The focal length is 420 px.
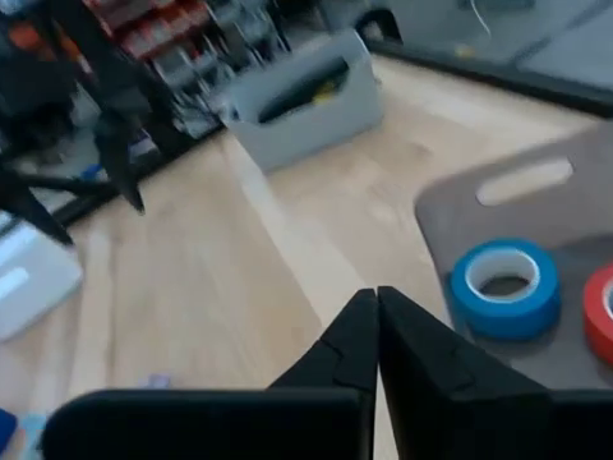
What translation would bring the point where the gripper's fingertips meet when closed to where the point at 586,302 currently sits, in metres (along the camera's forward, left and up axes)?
(0.103, -0.133, -0.020)

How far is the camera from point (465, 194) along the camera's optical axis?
0.789 feet

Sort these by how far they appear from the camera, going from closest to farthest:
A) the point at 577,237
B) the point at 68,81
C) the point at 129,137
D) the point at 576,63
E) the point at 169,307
the point at 577,237
the point at 68,81
the point at 129,137
the point at 169,307
the point at 576,63

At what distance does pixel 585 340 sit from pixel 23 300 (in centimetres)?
57.6

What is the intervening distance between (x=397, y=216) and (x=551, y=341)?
0.567 feet

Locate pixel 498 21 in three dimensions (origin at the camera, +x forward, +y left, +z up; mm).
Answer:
(2599, -1253, 1362)

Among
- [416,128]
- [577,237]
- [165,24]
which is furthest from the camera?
[165,24]

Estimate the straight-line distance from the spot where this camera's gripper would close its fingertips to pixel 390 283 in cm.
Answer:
22.0

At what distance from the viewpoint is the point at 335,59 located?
22.17 inches

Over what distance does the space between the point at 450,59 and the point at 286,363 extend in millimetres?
431

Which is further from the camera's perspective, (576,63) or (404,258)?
(576,63)

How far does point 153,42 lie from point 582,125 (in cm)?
221.6

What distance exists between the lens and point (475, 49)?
2.463 metres

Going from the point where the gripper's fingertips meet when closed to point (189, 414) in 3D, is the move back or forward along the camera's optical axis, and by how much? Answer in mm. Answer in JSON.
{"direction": "back", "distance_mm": 73}

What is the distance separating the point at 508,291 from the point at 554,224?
0.052 m

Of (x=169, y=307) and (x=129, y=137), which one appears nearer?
(x=129, y=137)

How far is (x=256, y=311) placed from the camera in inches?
14.48

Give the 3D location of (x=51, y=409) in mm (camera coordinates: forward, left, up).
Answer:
(393, 235, -166)

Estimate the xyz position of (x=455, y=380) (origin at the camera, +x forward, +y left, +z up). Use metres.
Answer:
(0.058, -0.022, -0.022)

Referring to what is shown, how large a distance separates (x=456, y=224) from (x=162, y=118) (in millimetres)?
581

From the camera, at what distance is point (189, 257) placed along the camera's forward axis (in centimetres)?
48.0

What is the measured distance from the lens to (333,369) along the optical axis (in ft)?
0.204

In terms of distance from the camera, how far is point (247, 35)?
2177 millimetres

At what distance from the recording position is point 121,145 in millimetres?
382

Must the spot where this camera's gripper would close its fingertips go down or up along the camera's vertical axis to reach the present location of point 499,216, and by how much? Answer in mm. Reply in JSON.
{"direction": "up", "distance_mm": 27}

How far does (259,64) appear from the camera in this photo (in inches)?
89.41
